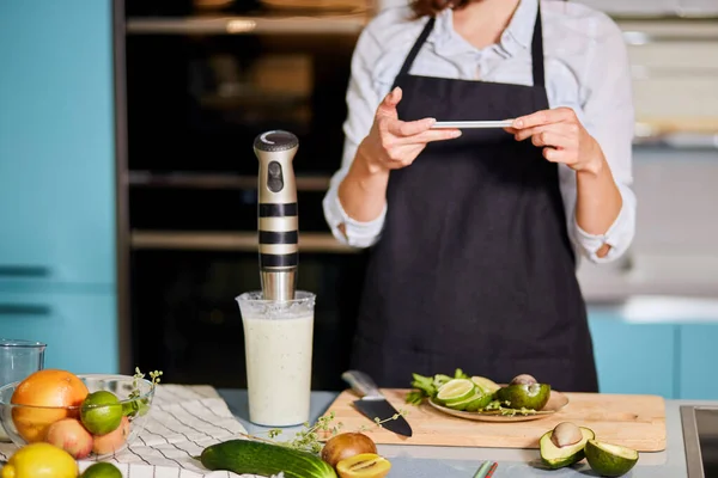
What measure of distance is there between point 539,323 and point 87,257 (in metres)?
1.37

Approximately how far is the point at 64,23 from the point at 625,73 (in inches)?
60.9

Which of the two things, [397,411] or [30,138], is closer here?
[397,411]

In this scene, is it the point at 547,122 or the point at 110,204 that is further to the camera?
the point at 110,204

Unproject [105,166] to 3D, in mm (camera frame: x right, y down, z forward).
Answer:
(-676, -193, 2518)

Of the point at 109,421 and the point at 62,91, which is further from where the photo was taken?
the point at 62,91

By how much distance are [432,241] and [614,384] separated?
0.96 meters

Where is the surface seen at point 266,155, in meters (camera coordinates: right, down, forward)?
(-0.12, -0.11, 1.25)

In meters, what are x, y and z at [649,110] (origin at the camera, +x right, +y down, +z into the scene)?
(0.83, -0.37, 2.69)

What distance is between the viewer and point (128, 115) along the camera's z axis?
8.27ft

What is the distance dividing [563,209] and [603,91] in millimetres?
218

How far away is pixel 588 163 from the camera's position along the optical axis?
1396 millimetres

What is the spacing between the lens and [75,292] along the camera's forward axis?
100 inches

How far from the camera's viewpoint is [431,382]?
52.4 inches

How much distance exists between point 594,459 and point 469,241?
0.67 metres

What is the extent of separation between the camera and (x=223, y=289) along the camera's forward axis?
2535 millimetres

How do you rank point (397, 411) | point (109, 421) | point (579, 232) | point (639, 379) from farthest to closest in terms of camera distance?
point (639, 379) > point (579, 232) > point (397, 411) > point (109, 421)

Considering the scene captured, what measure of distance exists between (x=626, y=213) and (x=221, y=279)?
1298 millimetres

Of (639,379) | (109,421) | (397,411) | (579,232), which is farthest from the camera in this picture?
(639,379)

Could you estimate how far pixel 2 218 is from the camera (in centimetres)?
256

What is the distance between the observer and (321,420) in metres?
1.13

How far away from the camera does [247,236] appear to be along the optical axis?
2512 millimetres

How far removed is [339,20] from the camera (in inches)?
94.8
